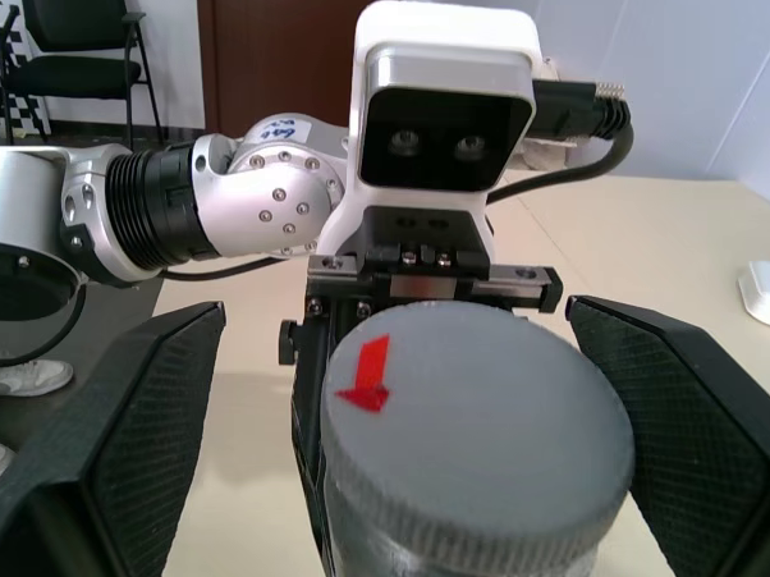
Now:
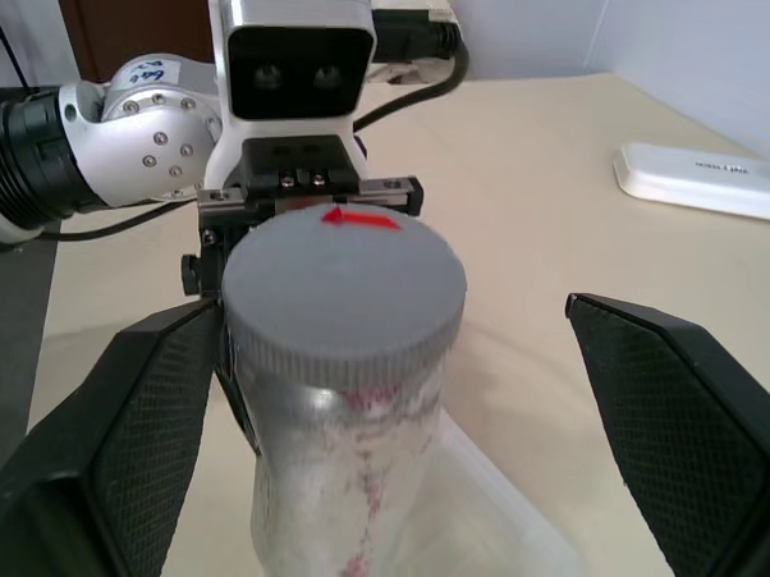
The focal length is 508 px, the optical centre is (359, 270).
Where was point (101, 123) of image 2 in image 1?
[227, 175]
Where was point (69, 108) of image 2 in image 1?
[200, 158]
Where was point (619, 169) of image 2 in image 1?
[746, 289]
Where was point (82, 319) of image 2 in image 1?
hidden
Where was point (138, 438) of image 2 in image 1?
on the gripper
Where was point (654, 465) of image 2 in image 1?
on the gripper
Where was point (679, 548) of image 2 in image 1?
on the gripper
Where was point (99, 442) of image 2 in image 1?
on the gripper
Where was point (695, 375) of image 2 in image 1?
on the gripper
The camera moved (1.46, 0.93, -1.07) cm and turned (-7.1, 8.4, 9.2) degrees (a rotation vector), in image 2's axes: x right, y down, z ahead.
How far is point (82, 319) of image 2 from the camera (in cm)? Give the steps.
Match in image 1: hidden, so can't triangulate
Depth by eye ≈ 35.4 cm
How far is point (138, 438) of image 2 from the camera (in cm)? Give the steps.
Match in image 1: it moves with the camera, so can't triangulate
Depth by eye ≈ 6.4 cm
